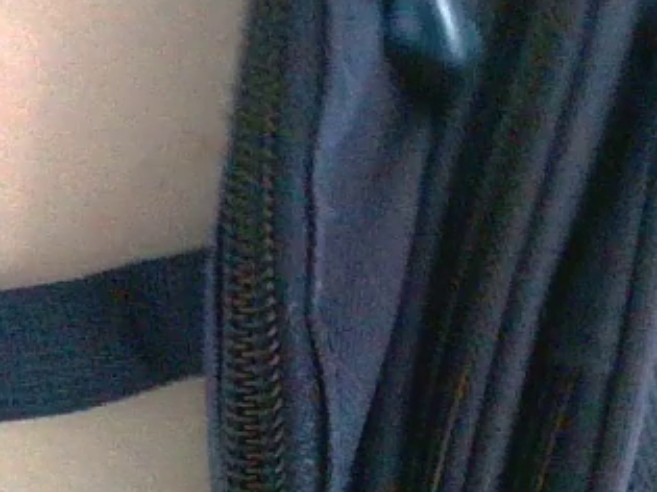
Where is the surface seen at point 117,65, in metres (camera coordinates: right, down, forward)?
(-0.035, -0.030, 0.141)

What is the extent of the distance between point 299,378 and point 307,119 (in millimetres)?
30

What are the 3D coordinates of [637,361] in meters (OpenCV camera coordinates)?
(0.045, 0.017, 0.118)

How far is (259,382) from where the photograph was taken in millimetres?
93

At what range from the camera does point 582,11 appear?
114mm

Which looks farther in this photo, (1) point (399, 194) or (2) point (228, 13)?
(2) point (228, 13)

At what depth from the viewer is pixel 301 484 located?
3.56 inches

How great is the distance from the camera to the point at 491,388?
109 mm

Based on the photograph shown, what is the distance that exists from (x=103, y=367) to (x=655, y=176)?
94 millimetres

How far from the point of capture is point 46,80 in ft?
0.443

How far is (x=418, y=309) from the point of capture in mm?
115

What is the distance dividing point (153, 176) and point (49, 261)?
23 mm

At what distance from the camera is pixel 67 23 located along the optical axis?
0.136 metres

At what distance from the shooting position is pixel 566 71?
0.113 meters

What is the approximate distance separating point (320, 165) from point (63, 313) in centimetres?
5.9

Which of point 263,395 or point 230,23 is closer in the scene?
point 263,395

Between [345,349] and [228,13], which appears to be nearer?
[345,349]

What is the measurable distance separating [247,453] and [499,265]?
1.69 inches

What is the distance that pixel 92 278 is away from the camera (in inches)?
5.38

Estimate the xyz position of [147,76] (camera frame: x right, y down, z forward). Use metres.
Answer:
(-0.031, -0.029, 0.143)
